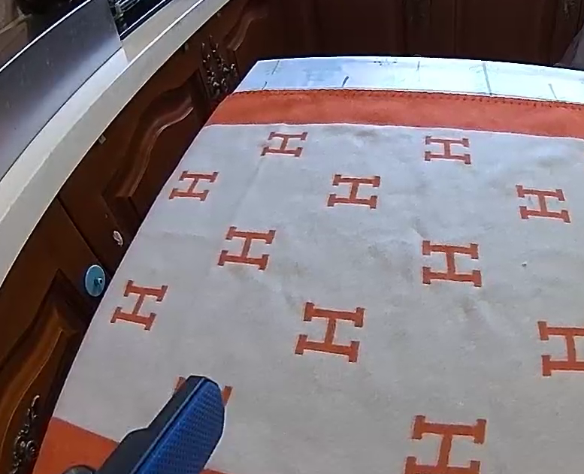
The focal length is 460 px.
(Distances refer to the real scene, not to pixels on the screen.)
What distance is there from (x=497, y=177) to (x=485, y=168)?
0.056ft

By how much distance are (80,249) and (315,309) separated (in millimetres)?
309

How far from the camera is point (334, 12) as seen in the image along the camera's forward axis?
1041 mm

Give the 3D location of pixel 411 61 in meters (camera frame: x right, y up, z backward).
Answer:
(0.157, 0.247, -0.598)

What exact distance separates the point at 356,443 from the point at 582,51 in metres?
1.067

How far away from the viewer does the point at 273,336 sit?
0.341m

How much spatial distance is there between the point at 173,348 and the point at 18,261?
0.654ft

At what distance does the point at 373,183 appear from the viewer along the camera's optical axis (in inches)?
16.99

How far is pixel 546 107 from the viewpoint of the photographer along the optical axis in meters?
0.469

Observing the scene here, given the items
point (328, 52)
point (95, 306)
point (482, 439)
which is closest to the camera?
point (482, 439)

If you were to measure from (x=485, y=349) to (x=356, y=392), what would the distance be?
0.095 meters

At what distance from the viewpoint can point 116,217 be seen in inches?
22.28

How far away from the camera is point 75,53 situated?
50.0 centimetres

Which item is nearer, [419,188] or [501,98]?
[419,188]

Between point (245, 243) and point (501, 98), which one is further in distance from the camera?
point (501, 98)

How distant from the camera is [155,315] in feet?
1.246

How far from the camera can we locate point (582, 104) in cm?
46.4

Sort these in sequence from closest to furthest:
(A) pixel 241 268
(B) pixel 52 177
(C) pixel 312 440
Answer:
(C) pixel 312 440 → (A) pixel 241 268 → (B) pixel 52 177

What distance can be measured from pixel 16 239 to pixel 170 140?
334 millimetres

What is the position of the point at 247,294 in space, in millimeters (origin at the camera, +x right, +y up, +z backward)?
(-37, -46, -374)

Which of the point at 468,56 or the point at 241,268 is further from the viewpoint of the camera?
the point at 468,56

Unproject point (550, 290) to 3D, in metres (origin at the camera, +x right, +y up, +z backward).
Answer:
(0.196, -0.041, -0.312)

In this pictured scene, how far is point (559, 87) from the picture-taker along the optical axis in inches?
19.87
